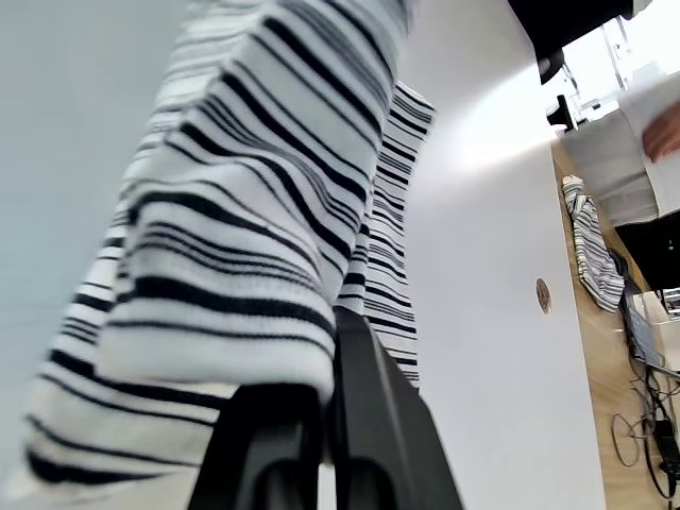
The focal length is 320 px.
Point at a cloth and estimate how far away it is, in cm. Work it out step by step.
Position in the image: (598, 273)
Edge pixels: (563, 180), (614, 311)
Span in pixels = √((614 − 563)² + (311 − 180)²) = 141 px
Physical span ≈ 27.0 cm
Distance from the camera = focal length × physical span ÷ span in pixels = 320 × 27.0 ÷ 141 = 61.3 cm
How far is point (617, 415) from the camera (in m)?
0.504
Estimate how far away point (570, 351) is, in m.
0.414
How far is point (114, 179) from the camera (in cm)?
13.4
